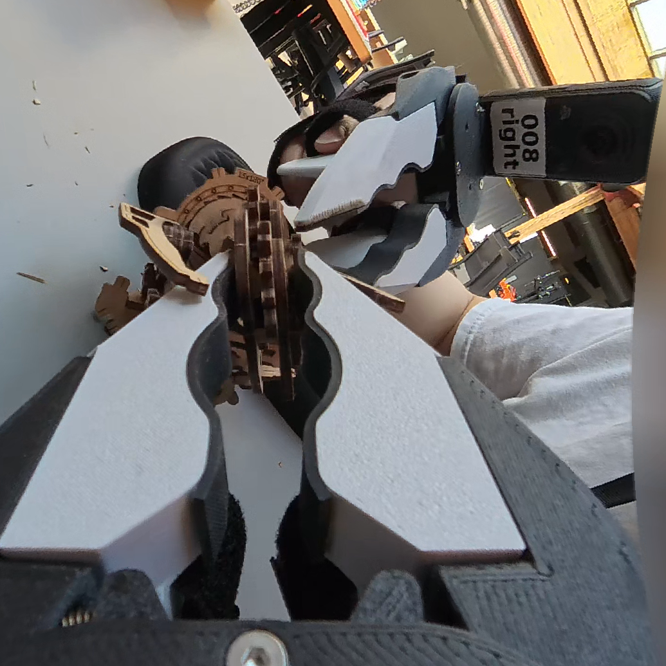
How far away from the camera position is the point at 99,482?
70 mm

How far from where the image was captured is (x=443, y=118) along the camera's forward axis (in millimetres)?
245

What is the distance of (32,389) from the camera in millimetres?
129

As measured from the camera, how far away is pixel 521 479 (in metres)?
0.077

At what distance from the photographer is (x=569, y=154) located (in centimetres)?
25.9

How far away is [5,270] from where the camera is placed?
5.30 inches

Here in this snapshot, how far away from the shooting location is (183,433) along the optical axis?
7.8 cm

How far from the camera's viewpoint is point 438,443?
0.081 m
